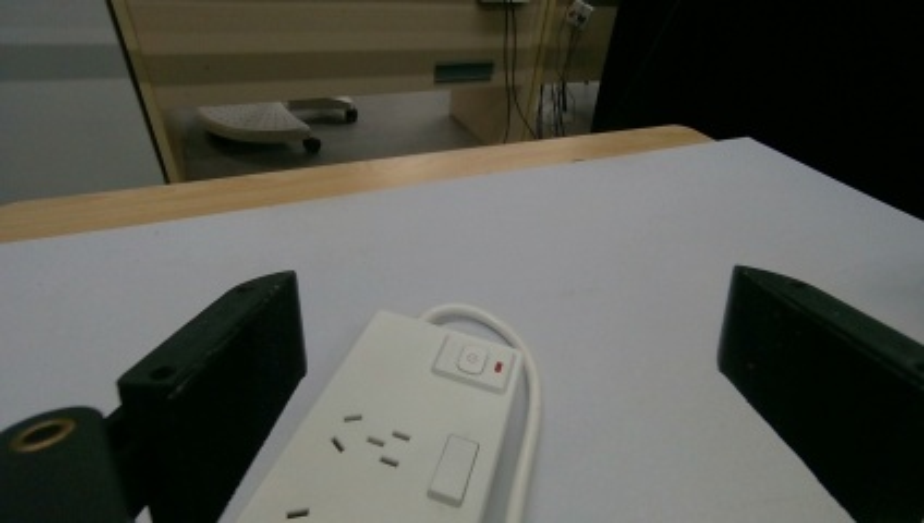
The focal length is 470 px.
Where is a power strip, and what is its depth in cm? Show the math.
Pixel: (393, 452)
Edge pixels: (310, 415), (495, 463)
Size in pixels = √((495 - 310)² + (463 - 415)²) = 191 px
Physical size ≈ 8.3 cm
Depth = focal length × physical size / size in pixels = 470 × 8.3 / 191 = 20.4 cm
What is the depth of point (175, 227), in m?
0.34
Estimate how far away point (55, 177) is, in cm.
114.9
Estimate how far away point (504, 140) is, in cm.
184.3
